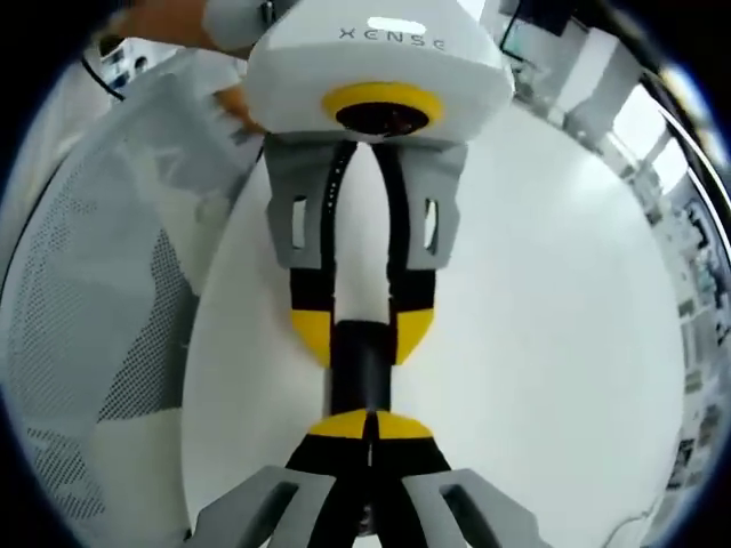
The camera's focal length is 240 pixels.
Depth comparison of the remote at (363, 371) and the table at (548, 343): the farther is the table.
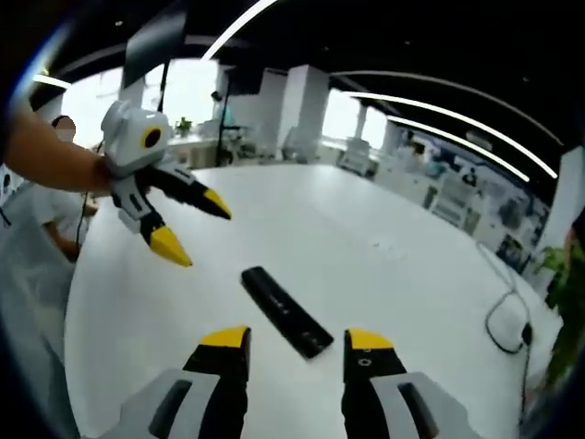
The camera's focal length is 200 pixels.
Depth comparison of the remote control at (286, 310) and the table at (395, 274): the farther is the table.
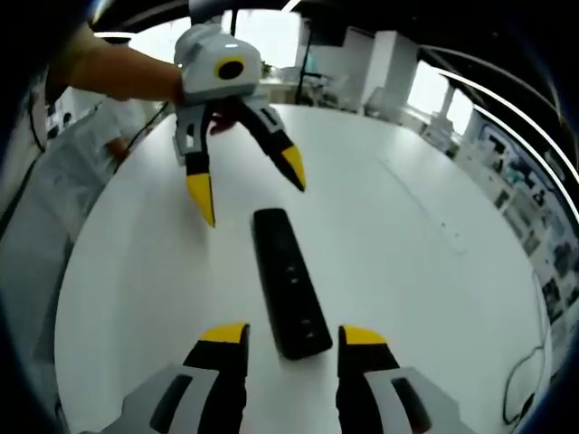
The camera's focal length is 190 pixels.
Depth comparison of the point at (422, 125) and the remote control at (288, 283): the farther is the point at (422, 125).
